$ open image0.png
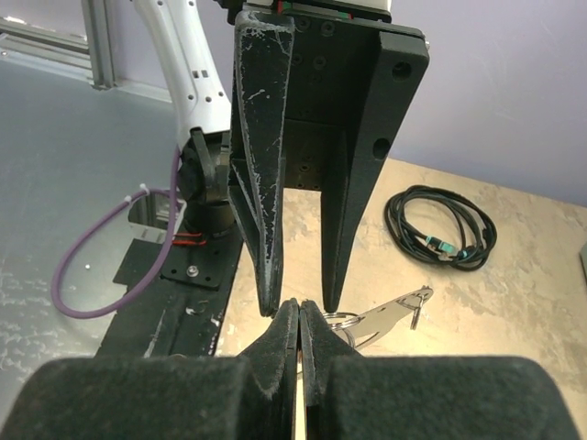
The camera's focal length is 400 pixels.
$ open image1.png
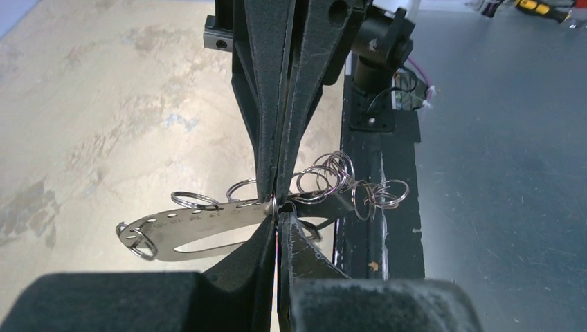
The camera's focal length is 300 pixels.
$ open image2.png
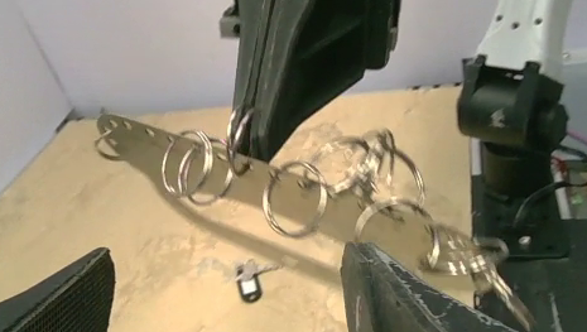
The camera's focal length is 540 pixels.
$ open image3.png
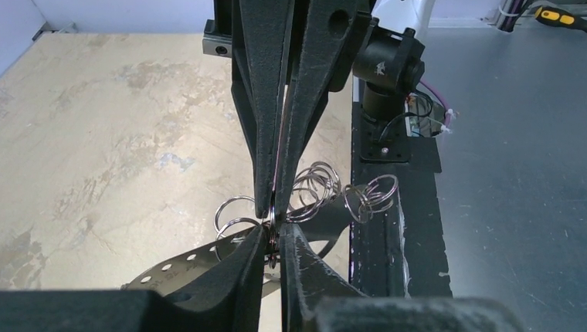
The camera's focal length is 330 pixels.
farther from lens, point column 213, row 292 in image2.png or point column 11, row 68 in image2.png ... Point column 11, row 68 in image2.png.
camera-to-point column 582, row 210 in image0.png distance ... 75.3 cm.
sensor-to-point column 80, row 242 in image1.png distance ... 38.7 cm.
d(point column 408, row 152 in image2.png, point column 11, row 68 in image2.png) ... 69.4 cm.
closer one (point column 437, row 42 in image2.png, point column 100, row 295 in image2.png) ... Point column 100, row 295 in image2.png.
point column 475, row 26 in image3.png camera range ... 67.3 cm.
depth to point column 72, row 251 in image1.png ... 38.1 cm.
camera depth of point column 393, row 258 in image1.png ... 37.2 cm.
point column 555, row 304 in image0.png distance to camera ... 57.0 cm.
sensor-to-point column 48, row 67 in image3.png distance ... 68.5 cm.
